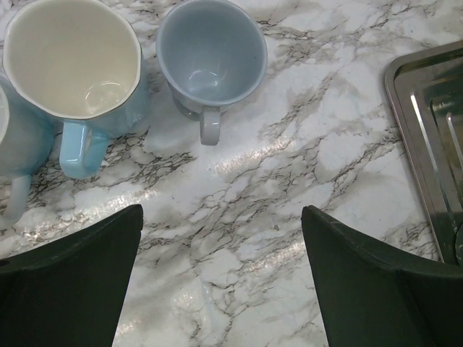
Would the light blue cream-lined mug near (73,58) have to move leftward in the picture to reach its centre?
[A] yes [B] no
B

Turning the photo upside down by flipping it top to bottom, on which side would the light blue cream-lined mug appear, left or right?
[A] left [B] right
A

